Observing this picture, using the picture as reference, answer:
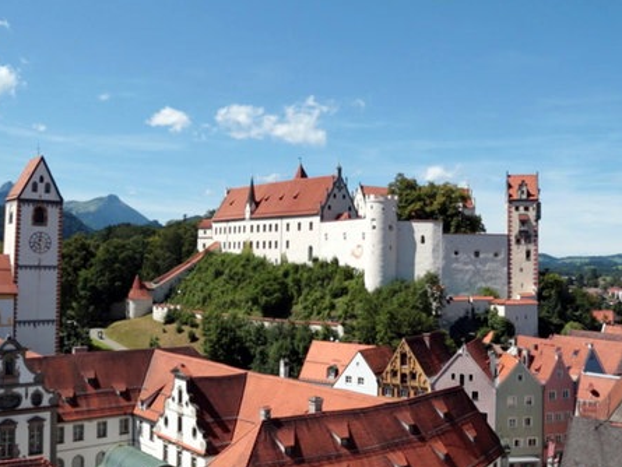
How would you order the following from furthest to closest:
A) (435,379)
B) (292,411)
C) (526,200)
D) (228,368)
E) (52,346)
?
(526,200) → (52,346) → (435,379) → (228,368) → (292,411)

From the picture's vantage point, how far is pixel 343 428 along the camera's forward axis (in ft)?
95.0

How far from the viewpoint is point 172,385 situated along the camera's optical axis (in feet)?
131

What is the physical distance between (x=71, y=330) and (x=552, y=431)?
159ft

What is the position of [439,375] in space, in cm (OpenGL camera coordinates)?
(858, -946, -4851)

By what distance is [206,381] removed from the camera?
1450 inches

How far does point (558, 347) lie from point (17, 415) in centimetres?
4013

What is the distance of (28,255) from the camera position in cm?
5752

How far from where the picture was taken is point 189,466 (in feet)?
117

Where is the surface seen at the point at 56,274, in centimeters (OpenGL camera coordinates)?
(-2008, -326, -5884)

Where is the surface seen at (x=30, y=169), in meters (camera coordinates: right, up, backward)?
(-22.05, 5.00, -58.50)

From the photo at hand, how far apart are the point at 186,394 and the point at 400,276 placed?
4486 cm

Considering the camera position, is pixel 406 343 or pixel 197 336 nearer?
pixel 406 343

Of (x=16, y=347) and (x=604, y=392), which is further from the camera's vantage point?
(x=604, y=392)

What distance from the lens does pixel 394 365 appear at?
166 feet

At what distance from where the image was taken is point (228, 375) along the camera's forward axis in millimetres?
38135

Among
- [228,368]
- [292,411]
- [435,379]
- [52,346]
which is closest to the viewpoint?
[292,411]

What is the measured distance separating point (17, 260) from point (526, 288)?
48.8 m

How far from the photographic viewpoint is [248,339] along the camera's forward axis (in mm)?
68286

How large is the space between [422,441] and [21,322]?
37109 mm

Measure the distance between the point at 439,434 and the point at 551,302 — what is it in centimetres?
4809

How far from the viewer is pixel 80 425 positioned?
39159mm

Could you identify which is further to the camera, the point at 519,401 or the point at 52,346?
the point at 52,346
